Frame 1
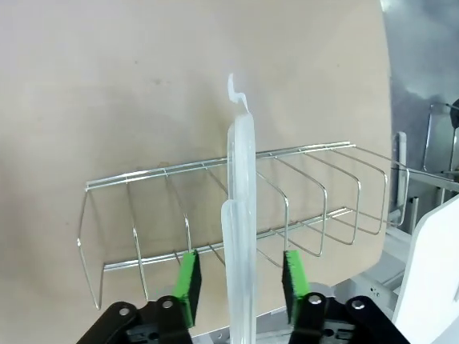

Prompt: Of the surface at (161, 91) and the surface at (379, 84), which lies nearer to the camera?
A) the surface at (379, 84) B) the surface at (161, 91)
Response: B

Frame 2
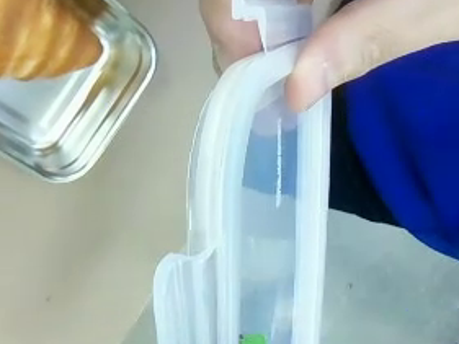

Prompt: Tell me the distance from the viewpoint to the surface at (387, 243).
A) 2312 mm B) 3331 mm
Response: A

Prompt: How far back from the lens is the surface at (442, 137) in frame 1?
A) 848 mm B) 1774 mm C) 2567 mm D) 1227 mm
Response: B

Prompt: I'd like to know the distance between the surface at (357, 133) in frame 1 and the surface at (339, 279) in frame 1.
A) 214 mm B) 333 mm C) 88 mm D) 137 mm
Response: A

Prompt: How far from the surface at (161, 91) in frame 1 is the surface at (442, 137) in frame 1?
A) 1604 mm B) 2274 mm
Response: B

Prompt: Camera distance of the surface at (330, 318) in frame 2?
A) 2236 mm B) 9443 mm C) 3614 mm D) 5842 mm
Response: A

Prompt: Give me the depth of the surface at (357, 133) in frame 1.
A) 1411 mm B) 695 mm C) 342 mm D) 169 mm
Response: C

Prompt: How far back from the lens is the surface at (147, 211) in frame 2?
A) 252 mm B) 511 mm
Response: B

